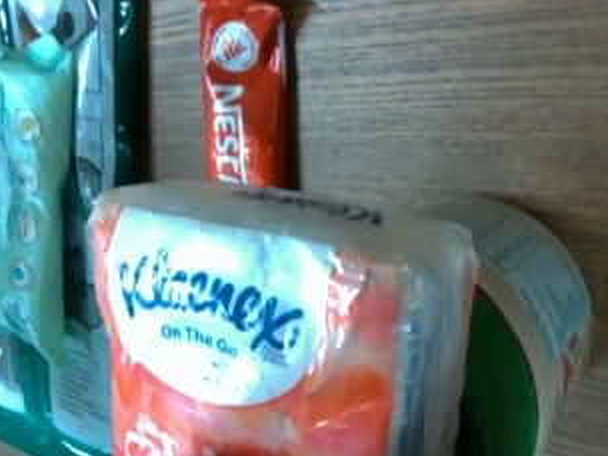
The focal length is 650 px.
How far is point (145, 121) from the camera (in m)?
0.24
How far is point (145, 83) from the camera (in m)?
0.23
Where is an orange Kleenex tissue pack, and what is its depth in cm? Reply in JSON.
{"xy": [289, 297], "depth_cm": 8.1}
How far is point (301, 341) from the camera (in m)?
0.08
